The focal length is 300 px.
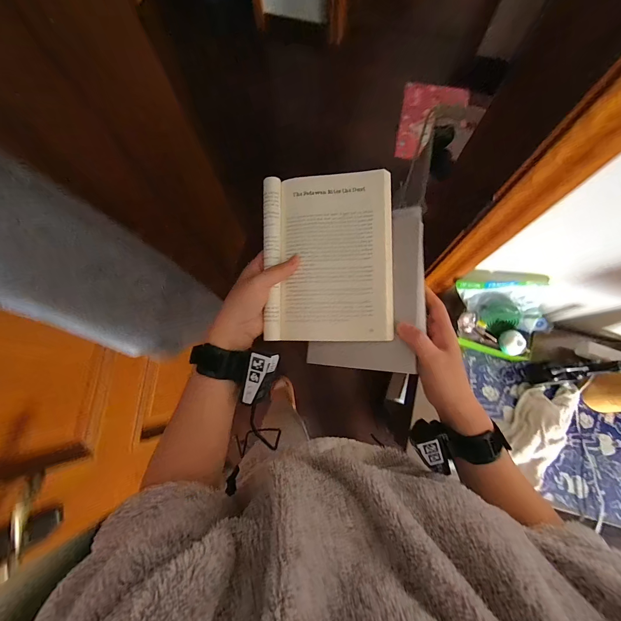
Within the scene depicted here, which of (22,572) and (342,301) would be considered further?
(22,572)

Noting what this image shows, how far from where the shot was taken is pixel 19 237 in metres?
0.29

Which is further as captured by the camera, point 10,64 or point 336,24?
point 336,24

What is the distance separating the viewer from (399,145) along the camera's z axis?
169.2cm

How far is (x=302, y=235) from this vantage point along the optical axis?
0.38 metres

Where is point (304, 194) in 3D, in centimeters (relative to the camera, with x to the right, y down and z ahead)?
(-0.8, -15.0, 38.2)

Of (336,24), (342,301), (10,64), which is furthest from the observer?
(336,24)

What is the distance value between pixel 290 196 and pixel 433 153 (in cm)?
106.8

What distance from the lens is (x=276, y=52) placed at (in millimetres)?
1903

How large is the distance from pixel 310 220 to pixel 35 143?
1.718 ft

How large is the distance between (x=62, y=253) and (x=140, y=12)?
242.0 centimetres

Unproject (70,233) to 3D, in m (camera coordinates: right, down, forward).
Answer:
(-0.270, -0.086, 0.334)

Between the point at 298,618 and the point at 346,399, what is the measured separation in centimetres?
131.7

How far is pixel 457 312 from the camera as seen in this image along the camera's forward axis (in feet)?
2.81

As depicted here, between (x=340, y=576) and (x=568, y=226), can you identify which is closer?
(x=340, y=576)

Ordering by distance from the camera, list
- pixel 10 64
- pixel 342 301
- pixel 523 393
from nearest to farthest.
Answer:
pixel 342 301, pixel 10 64, pixel 523 393

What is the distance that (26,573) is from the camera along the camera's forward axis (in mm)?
476

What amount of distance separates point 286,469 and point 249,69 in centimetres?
258.6

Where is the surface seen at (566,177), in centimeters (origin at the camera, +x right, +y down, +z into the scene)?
(34.4, -17.8, 39.9)

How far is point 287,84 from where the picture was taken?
2041mm

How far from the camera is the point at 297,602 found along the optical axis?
0.531 ft

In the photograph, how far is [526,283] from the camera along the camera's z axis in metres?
0.66

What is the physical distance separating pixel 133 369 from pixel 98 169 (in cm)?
46.7
